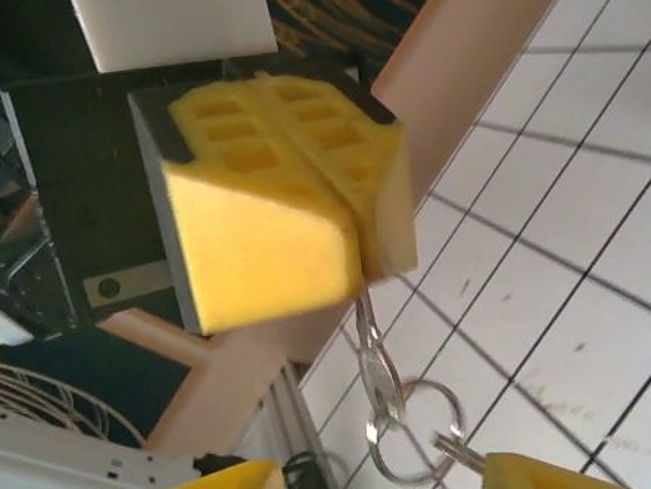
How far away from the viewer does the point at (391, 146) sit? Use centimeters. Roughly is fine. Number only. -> 12
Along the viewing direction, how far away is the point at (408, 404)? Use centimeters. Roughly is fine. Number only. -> 54
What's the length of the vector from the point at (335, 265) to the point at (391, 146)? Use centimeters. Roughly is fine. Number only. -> 3
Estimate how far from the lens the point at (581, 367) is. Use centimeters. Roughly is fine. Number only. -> 39
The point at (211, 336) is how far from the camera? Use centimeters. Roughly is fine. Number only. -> 78
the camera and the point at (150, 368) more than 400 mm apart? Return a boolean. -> true
